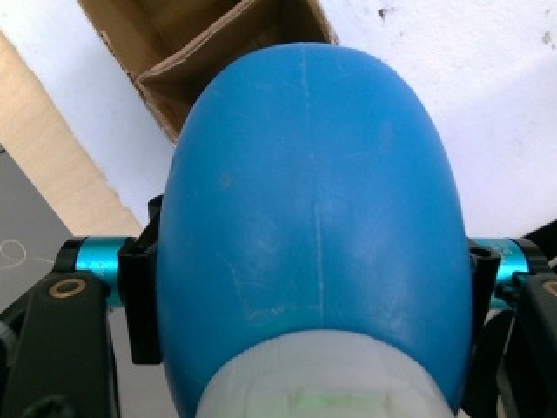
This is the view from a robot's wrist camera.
whether the spot at 406,20 is farther from the viewer than the spot at 28,345
(Y/N) Y.
Compute the depth of the bottle located at 310,229 in camera coordinates. Report lengths in inches. Tell me briefly. Depth: 2.6in.
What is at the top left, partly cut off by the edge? It is an open brown cardboard box with a divider inside.
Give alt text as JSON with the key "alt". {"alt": "Close view of a scuffed blue plastic object between black and teal gripper parts, near an open cardboard box"}
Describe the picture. A rounded blue plastic object with a whitish part at the bottom fills the middle of the view between black and teal gripper parts, with an open cardboard box on a white surface behind it.
